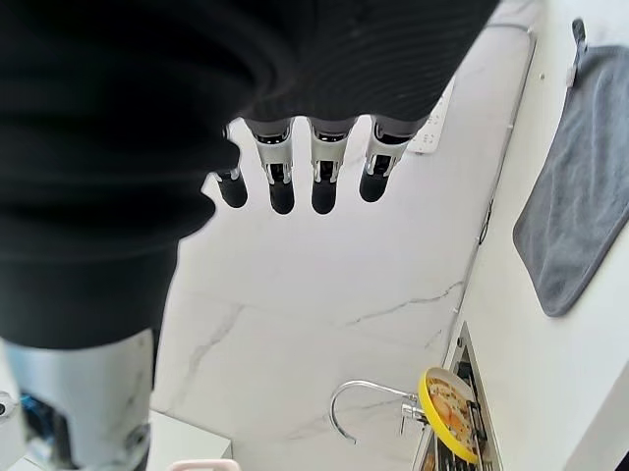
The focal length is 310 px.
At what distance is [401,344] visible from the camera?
89.9 cm

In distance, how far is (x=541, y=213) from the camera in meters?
0.42

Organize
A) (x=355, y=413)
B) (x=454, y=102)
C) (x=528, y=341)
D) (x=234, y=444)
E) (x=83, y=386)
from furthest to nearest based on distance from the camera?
1. (x=234, y=444)
2. (x=355, y=413)
3. (x=454, y=102)
4. (x=528, y=341)
5. (x=83, y=386)

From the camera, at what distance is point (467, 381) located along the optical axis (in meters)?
0.63

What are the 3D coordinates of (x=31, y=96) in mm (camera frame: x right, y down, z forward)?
(-34, -20, 38)

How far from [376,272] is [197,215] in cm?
81.8

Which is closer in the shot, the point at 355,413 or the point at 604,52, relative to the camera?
the point at 604,52

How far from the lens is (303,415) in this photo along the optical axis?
1123 millimetres

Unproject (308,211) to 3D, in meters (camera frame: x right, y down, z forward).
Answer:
(0.014, -0.115, 0.846)

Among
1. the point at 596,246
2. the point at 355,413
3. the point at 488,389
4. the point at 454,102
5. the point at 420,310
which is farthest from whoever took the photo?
the point at 355,413

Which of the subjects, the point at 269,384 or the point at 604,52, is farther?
the point at 269,384

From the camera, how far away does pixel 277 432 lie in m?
1.20

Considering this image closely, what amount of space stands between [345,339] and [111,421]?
3.065ft

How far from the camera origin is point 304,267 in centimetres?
90.6

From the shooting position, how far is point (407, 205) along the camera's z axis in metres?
0.76

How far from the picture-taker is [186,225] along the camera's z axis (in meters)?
0.06

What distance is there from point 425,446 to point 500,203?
0.73 meters

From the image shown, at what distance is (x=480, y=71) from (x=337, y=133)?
26.99 inches

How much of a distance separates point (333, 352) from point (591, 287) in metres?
0.76

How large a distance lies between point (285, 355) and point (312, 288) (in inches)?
10.95

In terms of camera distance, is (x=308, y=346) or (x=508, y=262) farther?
(x=308, y=346)

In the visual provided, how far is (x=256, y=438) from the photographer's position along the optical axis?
124.3 centimetres

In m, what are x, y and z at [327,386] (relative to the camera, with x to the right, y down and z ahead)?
(0.081, 0.442, 1.039)
